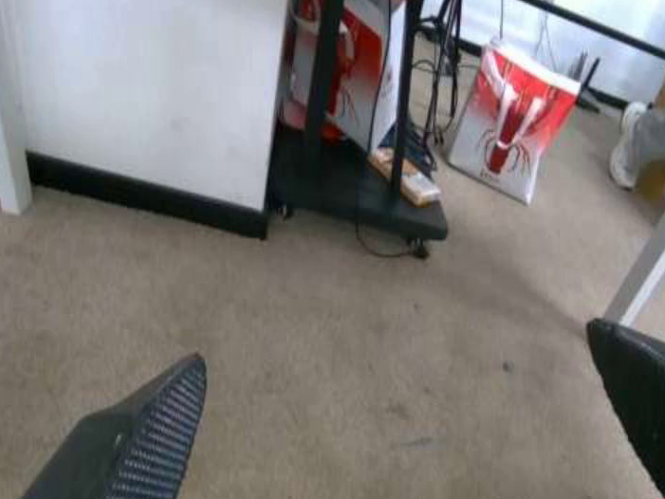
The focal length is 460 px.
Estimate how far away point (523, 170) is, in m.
1.40
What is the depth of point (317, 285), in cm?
88.0
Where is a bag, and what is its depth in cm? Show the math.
Pixel: (517, 105)
Edges: (467, 100), (552, 139)
Size in pixels = sqrt((552 - 467)^2 + (139 - 100)^2) = 94 px
Real size: about 26.4 cm
Distance = focal length * real size / size in pixels = 460 * 26.4 / 94 = 129.2 cm
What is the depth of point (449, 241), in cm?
114.4
